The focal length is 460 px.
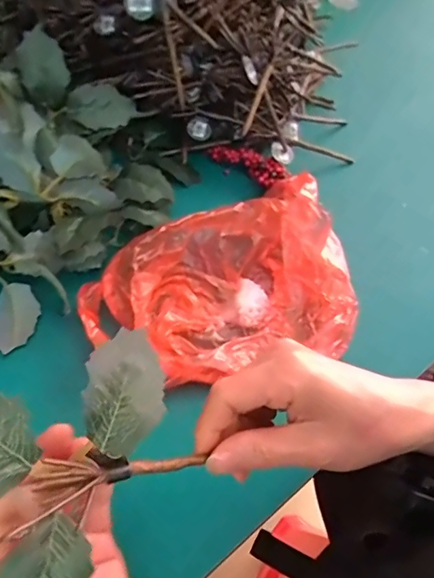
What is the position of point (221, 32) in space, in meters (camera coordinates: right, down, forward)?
(0.004, -0.233, 0.415)

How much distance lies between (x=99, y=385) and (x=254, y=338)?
18.8cm

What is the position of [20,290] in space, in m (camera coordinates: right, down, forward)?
(-0.165, 0.001, 0.384)

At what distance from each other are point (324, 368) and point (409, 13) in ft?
2.38

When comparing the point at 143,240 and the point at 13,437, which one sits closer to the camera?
the point at 13,437

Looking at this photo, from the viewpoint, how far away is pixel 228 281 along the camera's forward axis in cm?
40.6

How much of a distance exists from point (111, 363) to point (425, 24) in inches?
30.00

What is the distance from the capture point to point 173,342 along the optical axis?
353mm

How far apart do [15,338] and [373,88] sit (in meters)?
1.01

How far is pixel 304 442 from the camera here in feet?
0.76

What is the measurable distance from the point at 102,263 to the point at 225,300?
4.49 inches

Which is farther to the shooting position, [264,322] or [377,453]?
[264,322]

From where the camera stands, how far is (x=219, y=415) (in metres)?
0.23

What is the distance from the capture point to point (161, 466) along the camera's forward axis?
22.3 centimetres

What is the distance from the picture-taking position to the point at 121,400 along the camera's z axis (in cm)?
21.1

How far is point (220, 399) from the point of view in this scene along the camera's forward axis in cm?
23.4

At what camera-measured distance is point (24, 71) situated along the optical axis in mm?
388

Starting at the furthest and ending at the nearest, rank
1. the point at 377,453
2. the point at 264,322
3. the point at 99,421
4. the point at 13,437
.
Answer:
the point at 264,322, the point at 377,453, the point at 99,421, the point at 13,437

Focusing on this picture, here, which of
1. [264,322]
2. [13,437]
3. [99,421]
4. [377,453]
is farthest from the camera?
[264,322]

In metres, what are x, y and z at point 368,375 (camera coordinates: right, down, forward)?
(0.086, 0.049, 0.258)

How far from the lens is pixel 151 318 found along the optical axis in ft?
1.25

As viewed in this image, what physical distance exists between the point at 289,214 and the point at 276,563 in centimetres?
30.9
